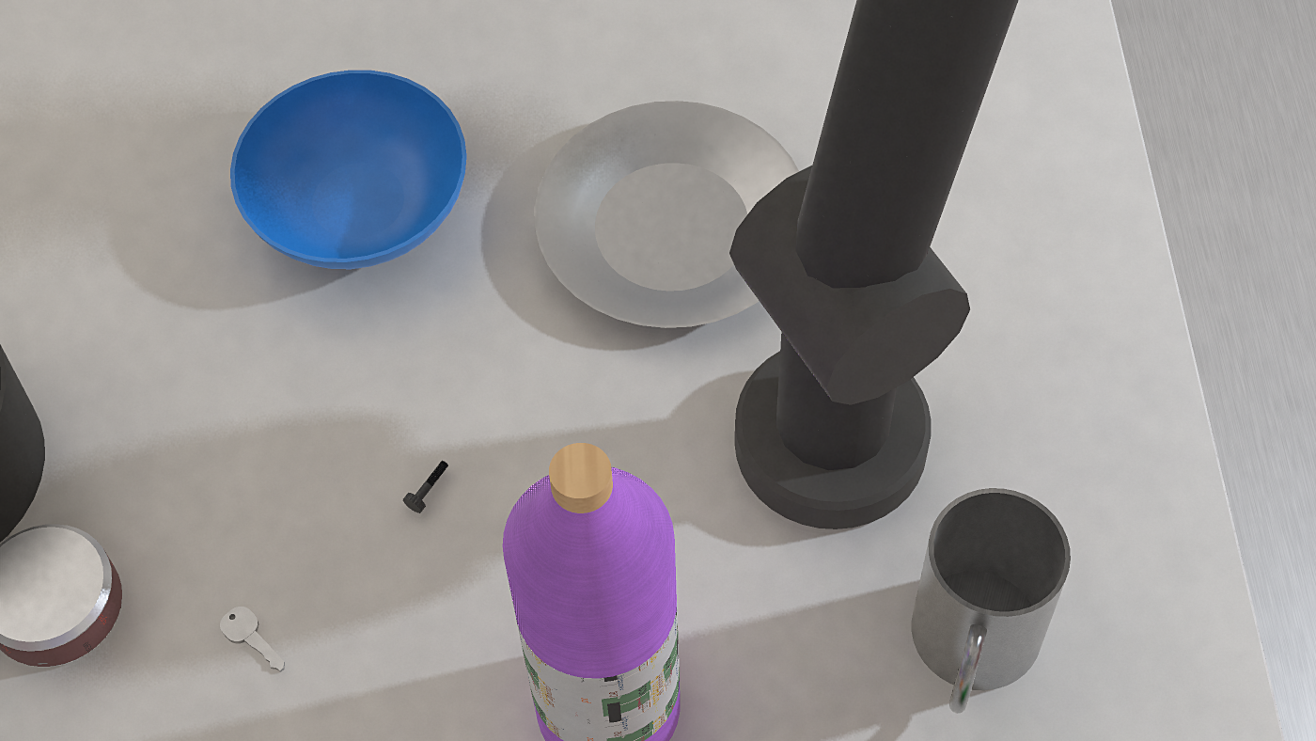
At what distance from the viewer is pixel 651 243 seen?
55.16 inches

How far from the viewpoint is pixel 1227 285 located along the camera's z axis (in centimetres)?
216.1

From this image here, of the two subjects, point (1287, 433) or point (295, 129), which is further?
point (1287, 433)

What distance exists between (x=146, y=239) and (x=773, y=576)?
50.3 centimetres

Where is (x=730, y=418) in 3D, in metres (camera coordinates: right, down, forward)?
(0.048, 0.032, 1.335)

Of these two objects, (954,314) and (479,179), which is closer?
(954,314)

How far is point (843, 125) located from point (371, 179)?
51.0cm

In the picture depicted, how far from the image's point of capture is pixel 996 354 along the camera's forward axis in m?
1.355

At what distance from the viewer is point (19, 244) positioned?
55.79 inches

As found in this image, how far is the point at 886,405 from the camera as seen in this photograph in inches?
48.53

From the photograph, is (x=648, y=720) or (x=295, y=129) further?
(x=295, y=129)

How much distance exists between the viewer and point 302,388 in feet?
4.440

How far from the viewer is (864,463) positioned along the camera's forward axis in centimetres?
127.7

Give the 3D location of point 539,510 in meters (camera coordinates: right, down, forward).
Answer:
(-0.059, 0.069, 1.000)

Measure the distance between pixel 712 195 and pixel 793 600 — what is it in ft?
1.017

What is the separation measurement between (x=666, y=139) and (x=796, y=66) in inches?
4.72

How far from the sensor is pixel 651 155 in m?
1.435
